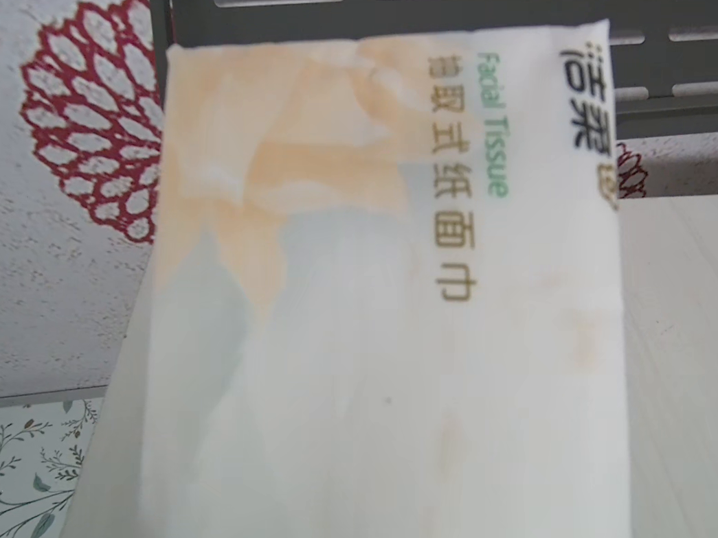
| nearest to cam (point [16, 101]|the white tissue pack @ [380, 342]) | the white tissue pack @ [380, 342] |
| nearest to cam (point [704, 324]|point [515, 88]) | point [515, 88] |
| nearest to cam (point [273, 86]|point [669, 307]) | point [273, 86] |
